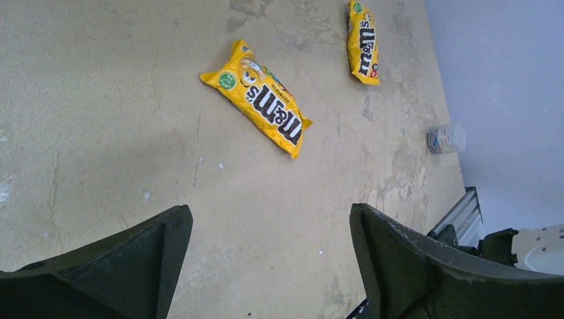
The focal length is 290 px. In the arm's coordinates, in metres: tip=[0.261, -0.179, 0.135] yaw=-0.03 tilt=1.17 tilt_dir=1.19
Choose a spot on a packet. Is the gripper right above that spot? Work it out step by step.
Packet: at (245, 81)
Where the gripper would land: (182, 215)
Offset right in the picture: about 0.040 m
Offset up in the picture: about 0.126 m
Picture right, in the arm's axes = (cos(yaw), sin(yaw)) = (cos(-0.03), sin(-0.03)) = (1.000, -0.030)
Picture up, in the arm's axes = (-sin(yaw), cos(yaw)) = (0.030, 1.000)
Move = offset right * picture right + offset up * picture up = 0.040 * (1.000, -0.030) + 0.126 * (0.030, 1.000) = (0.044, 0.125) m
Target = tip + move = (0.261, -0.179) + (0.044, 0.125) = (0.305, -0.054) m
Length of the move = sqrt(0.044^2 + 0.125^2) = 0.133 m
Lined up (within 0.02 m)? 0.133 >= 0.02, so no
